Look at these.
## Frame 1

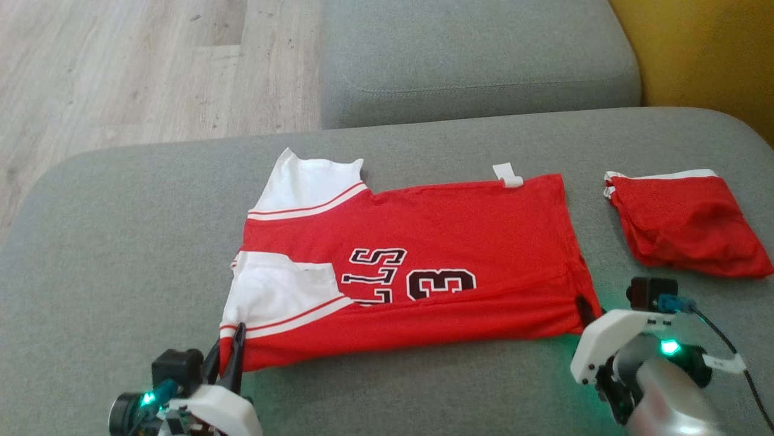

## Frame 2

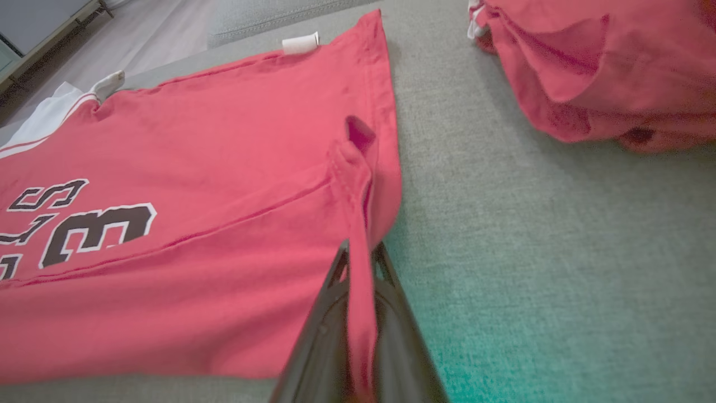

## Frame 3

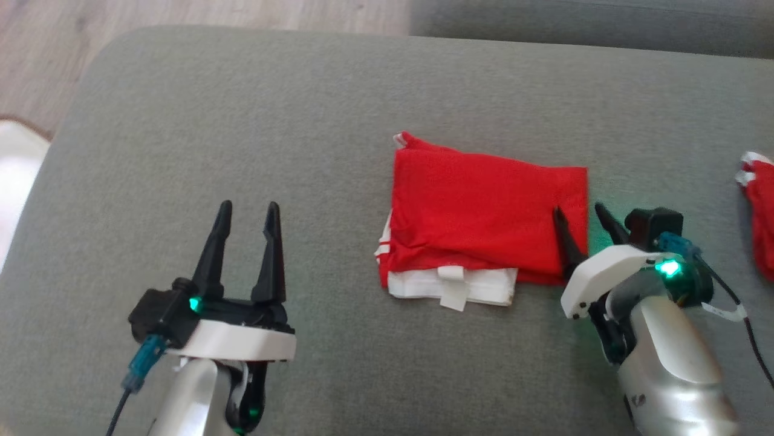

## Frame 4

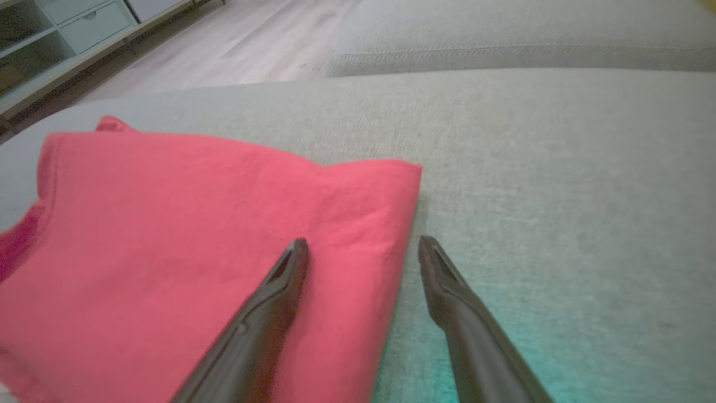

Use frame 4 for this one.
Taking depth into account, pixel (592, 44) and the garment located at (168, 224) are 47.5 centimeters apart.
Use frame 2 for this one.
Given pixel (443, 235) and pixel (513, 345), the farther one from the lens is pixel (443, 235).
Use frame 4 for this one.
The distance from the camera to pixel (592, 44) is 32.1 centimeters.
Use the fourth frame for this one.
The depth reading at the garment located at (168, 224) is 12.6 centimeters.
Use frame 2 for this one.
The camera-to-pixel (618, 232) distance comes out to 11.0 centimeters.
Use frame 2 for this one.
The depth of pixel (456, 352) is 10.1 centimeters.
